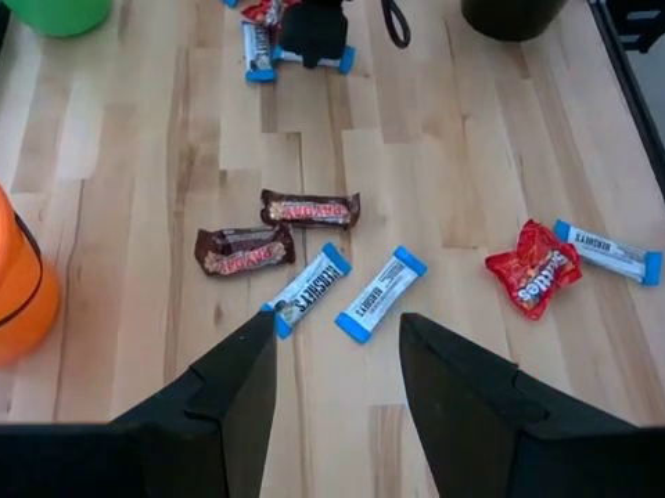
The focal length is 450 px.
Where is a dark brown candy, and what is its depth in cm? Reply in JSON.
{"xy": [234, 249], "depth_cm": 41.7}
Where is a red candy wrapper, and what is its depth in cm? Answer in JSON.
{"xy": [536, 269], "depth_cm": 40.0}
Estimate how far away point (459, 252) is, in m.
0.43
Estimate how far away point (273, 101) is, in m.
0.50
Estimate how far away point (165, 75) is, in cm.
51.8
